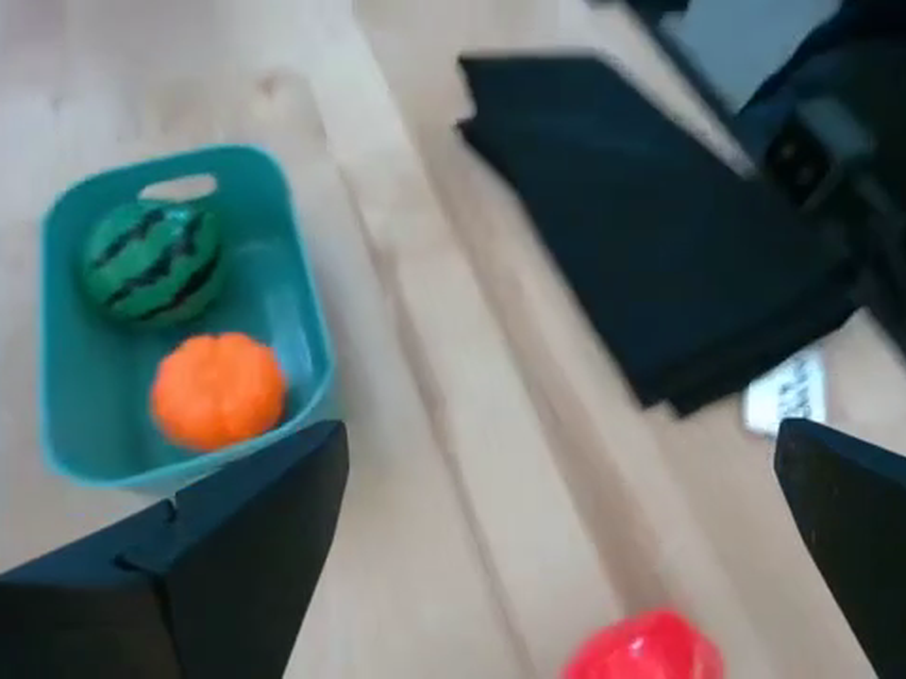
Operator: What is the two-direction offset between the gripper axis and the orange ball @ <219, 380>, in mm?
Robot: You'd move 127 millimeters to the left and 40 millimeters down.
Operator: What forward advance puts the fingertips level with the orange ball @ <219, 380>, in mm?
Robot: 126 millimeters in the pointing direction.
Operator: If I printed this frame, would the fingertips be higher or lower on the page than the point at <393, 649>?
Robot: The fingertips are higher in the frame.
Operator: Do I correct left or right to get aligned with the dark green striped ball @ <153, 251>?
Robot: That's left.
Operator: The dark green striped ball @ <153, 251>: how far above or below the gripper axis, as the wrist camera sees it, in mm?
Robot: 6 millimeters up in the tool frame.
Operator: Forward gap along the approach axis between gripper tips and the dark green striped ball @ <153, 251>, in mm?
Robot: 152 millimeters or so.
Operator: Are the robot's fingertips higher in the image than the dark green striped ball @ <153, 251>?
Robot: No.
